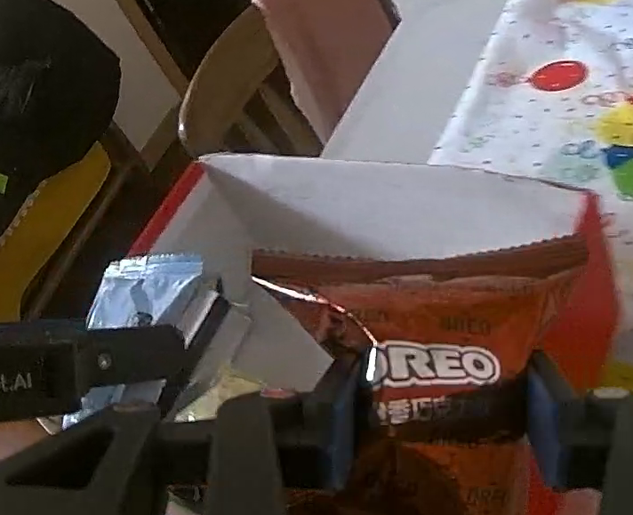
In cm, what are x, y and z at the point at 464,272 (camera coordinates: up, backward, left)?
(-0.3, -13.6, -3.1)

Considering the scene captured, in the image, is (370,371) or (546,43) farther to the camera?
(546,43)

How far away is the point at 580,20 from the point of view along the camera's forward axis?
20.34 inches

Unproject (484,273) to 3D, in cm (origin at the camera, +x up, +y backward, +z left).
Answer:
(-0.4, -13.5, -3.5)

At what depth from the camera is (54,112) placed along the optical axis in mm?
1650

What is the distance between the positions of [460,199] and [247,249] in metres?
0.200

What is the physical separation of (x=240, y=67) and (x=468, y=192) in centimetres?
49.7

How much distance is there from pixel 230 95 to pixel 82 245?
1279 millimetres

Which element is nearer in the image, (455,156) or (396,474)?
(396,474)

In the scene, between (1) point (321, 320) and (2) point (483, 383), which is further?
(1) point (321, 320)

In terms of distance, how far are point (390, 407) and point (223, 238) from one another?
36.0cm

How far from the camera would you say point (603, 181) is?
1.335ft

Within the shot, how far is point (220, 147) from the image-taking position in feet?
2.402

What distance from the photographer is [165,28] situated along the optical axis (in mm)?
2918

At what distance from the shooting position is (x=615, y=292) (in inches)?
12.75

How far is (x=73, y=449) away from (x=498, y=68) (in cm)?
50.6

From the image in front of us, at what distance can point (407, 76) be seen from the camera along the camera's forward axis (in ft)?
1.919

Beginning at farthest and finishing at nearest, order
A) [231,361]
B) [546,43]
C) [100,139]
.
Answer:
[100,139]
[546,43]
[231,361]

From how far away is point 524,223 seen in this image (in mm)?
323

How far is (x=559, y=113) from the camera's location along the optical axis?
465mm

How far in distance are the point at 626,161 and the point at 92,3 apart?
1928 millimetres

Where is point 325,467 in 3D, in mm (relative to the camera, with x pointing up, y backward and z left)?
(-31, -95, -1)

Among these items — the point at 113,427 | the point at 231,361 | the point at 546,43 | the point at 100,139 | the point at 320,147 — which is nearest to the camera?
the point at 113,427
